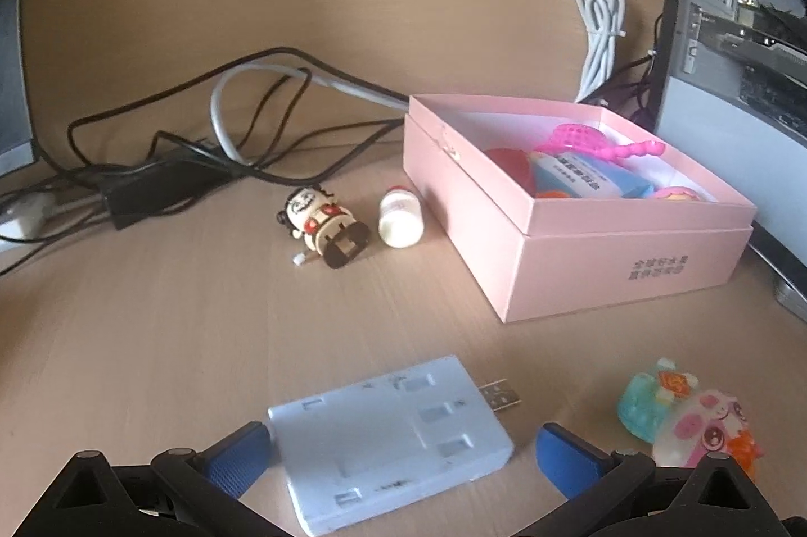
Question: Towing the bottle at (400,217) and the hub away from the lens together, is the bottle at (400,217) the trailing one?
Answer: no

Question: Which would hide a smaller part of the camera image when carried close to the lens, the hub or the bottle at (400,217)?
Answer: the bottle

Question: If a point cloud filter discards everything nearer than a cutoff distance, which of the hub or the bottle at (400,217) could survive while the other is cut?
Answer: the bottle

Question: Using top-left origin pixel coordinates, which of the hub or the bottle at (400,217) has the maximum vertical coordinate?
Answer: the hub

